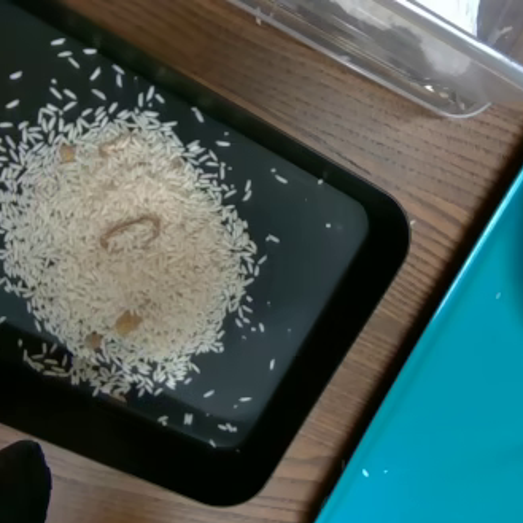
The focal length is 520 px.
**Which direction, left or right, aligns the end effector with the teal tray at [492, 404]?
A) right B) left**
A

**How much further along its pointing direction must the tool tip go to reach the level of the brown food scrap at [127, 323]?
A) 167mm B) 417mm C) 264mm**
A

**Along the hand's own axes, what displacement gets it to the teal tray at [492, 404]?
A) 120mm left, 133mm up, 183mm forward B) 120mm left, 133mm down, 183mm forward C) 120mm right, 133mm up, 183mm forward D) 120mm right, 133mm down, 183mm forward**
D

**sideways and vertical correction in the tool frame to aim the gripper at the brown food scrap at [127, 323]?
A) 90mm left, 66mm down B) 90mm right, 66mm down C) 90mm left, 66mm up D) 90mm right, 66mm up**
A

